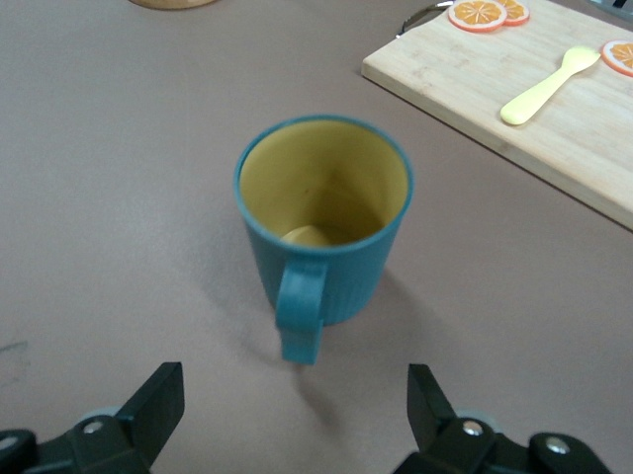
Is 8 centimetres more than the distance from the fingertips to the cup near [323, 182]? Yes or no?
no
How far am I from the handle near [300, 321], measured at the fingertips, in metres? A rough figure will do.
0.03
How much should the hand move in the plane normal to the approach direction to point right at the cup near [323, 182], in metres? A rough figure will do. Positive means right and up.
[0.01, 0.09]
